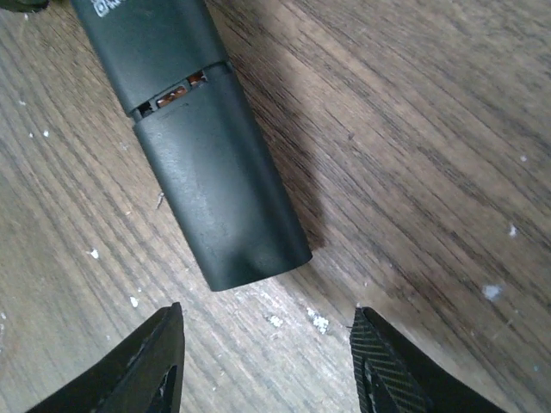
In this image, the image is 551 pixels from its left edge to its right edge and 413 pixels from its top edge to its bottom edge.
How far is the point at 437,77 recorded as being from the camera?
0.091m

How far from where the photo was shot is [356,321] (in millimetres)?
84

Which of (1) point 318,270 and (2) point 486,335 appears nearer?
(2) point 486,335

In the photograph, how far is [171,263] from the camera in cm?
14.3

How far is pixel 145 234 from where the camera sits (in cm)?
14.8

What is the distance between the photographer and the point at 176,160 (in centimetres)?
10.3

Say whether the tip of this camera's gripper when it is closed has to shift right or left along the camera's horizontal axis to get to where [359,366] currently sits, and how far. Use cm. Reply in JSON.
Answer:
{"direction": "right", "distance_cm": 1.9}

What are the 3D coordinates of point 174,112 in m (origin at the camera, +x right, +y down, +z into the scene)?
(-0.029, -0.028, 0.099)

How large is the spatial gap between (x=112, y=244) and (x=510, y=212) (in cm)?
15.7

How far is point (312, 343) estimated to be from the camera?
11.6cm

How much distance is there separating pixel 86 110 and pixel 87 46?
29 mm

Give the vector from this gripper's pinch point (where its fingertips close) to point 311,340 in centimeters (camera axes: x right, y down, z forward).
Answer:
(1.1, 1.2, 2.1)

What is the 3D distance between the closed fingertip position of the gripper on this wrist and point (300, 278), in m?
0.024

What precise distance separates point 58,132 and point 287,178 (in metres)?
0.130

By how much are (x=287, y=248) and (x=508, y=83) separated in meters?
0.073

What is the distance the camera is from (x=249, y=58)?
0.116 metres

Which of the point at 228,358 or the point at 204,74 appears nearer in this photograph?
the point at 204,74

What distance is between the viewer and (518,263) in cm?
8.7

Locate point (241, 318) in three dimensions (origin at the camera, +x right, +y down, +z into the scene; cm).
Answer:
(-1.2, 4.3, 12.9)

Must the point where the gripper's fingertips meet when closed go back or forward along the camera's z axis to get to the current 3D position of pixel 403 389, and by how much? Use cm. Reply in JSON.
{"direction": "back", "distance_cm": 3.8}

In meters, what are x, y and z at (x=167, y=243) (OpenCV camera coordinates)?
(-0.045, 0.016, 0.142)

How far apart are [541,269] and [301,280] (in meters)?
0.067

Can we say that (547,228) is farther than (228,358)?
No

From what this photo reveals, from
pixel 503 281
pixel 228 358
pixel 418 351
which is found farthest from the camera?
pixel 228 358

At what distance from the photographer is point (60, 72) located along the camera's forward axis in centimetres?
16.3

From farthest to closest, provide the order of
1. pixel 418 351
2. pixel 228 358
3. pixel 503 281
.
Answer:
pixel 228 358 → pixel 503 281 → pixel 418 351

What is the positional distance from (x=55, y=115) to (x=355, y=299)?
0.552ft
